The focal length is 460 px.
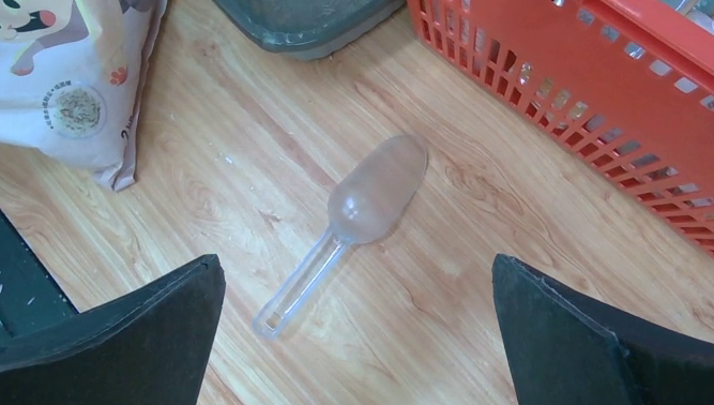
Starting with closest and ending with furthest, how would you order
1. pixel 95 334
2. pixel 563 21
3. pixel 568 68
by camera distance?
pixel 95 334, pixel 563 21, pixel 568 68

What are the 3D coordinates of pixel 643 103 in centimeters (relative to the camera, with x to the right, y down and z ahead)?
(17.1, -5.9, 27.2)

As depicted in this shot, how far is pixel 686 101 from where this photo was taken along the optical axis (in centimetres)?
24.3

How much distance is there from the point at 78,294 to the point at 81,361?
0.450 metres

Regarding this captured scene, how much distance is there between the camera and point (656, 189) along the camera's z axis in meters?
0.351

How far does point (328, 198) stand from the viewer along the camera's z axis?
446mm

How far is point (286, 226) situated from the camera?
1.461 ft

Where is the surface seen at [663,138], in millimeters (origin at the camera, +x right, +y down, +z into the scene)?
(193, -40, 288)

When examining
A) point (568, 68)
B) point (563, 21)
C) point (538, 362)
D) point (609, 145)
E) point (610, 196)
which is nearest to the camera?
point (538, 362)

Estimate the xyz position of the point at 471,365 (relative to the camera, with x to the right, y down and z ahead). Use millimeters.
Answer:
(102, 146, 405)

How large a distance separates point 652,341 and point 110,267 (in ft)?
1.586

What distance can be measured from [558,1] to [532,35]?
0.041m

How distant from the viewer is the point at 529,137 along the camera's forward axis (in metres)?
0.435

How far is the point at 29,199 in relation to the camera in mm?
479

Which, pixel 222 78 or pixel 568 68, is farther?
pixel 222 78

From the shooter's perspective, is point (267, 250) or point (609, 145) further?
point (267, 250)

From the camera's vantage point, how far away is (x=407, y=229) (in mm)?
432

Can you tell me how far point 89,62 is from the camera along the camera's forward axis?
405 mm

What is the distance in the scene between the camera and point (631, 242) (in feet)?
1.341

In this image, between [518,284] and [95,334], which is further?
[518,284]

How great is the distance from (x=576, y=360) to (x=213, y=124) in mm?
440

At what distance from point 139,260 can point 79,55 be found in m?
0.196

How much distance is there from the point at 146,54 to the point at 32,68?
0.386 ft
